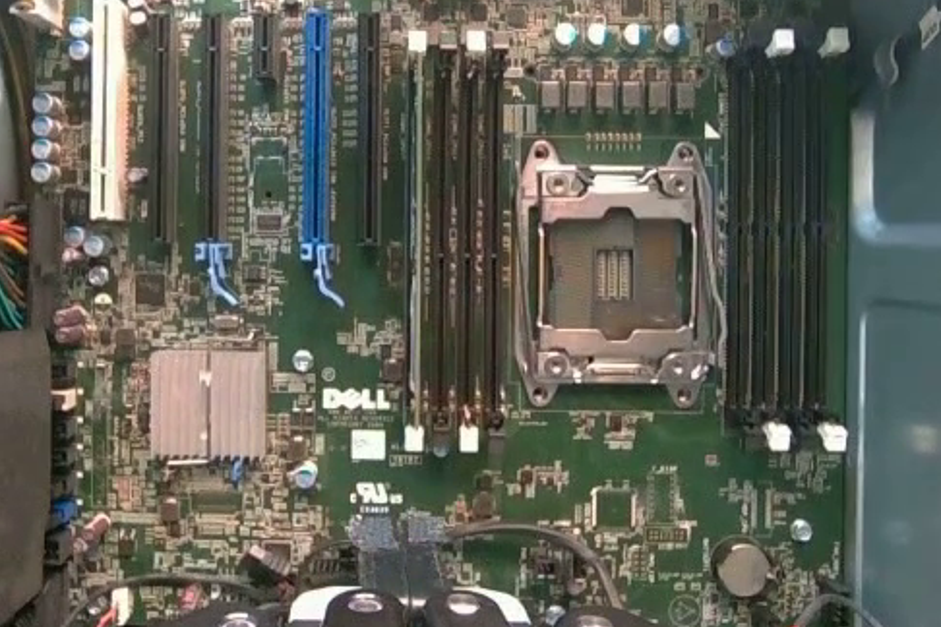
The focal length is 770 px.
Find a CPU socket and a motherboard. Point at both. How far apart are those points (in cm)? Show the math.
CPU socket: at (610, 237), depth ≈ 29.9 cm
Motherboard: at (399, 179), depth ≈ 30.6 cm
Gap across the image ≈ 8.6 cm
Depth gap = 30.6 - 29.9 = 0.7 cm
Straight-line distance = sqrt(gap across the image^2 + depth gap^2) = sqrt(8.6^2 + 0.7^2) = 8.6 cm
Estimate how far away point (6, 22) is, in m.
0.292
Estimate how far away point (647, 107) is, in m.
0.299
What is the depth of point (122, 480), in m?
0.309
